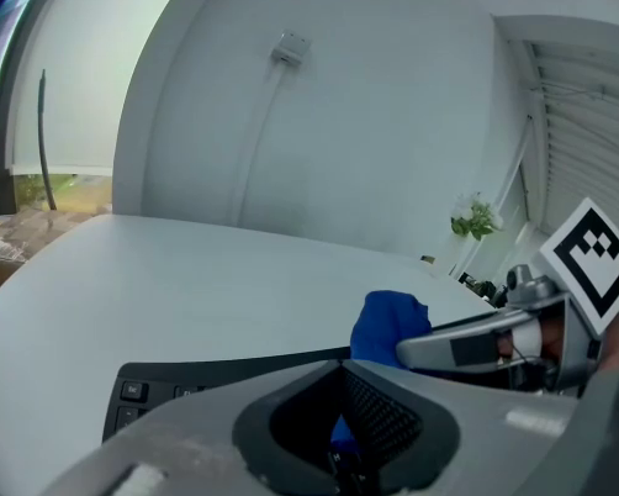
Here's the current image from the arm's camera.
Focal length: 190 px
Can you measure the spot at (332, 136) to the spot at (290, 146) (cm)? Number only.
14.1
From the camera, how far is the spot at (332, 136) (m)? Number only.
0.554
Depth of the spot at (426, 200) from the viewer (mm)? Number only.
834
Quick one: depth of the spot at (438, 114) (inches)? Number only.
24.4
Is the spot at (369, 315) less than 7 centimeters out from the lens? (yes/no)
No
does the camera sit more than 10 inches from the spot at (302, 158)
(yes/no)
Yes
